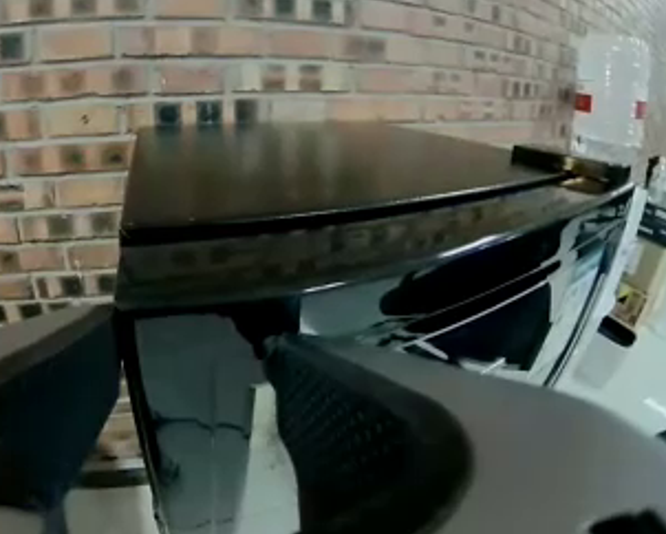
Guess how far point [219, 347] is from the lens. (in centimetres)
Roughly 10.3 cm.
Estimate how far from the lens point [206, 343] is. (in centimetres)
Maybe 10.0 cm.
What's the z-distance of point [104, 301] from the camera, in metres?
0.536 m.
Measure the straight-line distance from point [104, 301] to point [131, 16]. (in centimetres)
About 50.8 cm.
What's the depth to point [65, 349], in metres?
Roughly 0.063 m.
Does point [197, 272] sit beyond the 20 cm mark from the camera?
no
